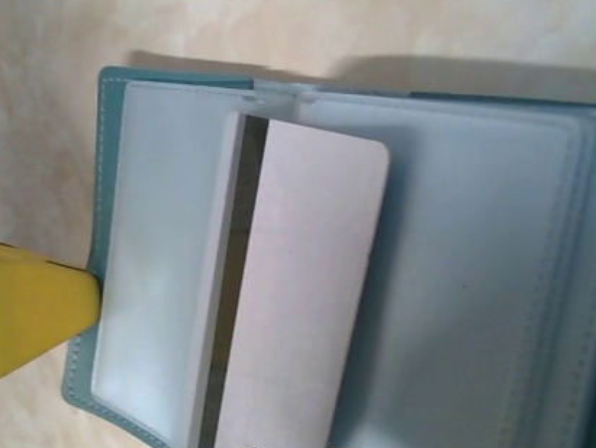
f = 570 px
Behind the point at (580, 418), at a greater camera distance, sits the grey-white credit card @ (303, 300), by 2.6 centimetres.
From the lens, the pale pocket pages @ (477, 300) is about 8.8 centimetres away.
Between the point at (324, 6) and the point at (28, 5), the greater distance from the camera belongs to the point at (28, 5).
